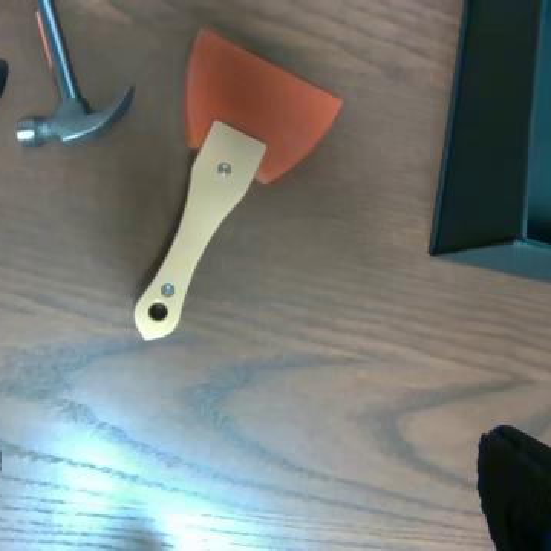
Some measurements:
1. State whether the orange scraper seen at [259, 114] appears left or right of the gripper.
To grasp the orange scraper, the jaws have to slide right.
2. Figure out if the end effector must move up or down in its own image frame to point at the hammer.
Pointing the TCP at the hammer means moving it in the image up.
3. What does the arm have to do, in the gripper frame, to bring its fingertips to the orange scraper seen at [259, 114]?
Measured from the fingertips in the gripper's frame, the orange scraper seen at [259, 114] lies 0.5 inches right, 1.1 inches up and 9.3 inches forward.
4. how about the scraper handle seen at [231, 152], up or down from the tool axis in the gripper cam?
The gripper, to aim squarely at the scraper handle, must move in the image up.
